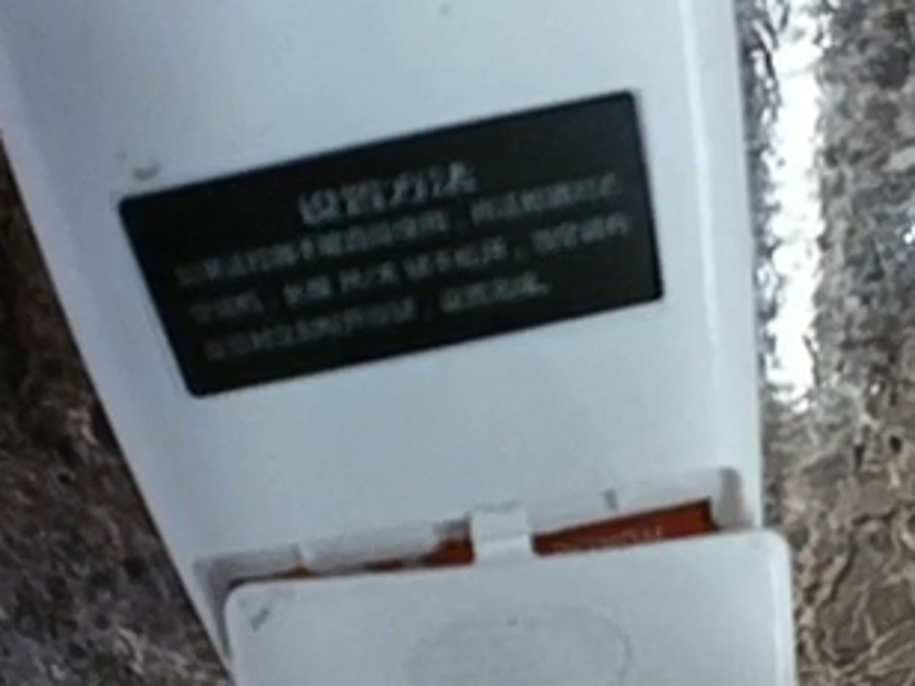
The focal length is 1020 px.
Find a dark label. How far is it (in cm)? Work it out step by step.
Position in the image: (509, 224)
Edge pixels: (152, 298), (649, 194)
Apparent size = sqrt((649 - 152)**2 + (298 - 194)**2) = 508 px
Real size ~ 3.7 cm
Distance from the camera = focal length * real size / apparent size = 1020 * 3.7 / 508 = 7.4 cm
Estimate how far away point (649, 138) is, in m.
0.07
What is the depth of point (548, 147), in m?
0.07
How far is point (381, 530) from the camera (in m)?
0.08
